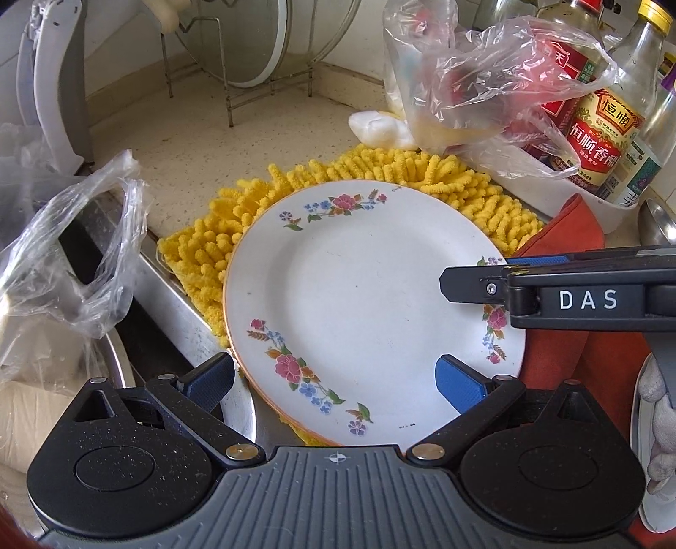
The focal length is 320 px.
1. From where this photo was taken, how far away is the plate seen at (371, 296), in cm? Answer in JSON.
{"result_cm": 17.7}
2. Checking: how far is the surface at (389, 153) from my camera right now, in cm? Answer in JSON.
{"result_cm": 24.0}
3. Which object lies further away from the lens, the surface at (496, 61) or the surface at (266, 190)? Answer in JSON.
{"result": "surface at (266, 190)"}
